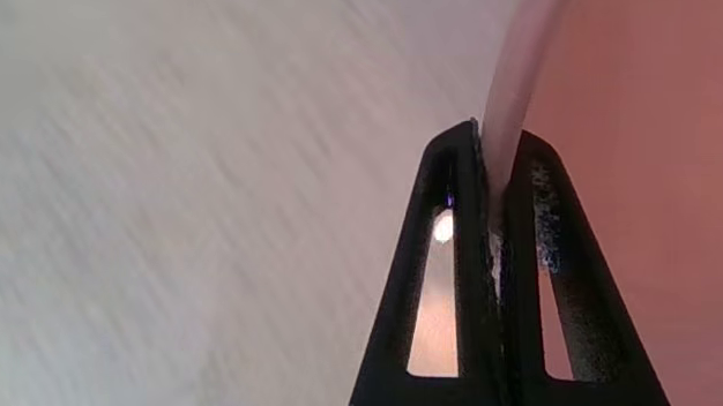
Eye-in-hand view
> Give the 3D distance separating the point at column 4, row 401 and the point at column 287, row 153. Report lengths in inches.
4.1 inches
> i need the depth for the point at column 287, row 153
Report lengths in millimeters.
185 millimeters
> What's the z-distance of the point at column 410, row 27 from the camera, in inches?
6.8 inches
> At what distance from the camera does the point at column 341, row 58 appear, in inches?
6.9 inches
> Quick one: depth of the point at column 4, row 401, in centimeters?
20.9 centimeters
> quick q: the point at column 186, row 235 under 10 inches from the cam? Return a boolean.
True
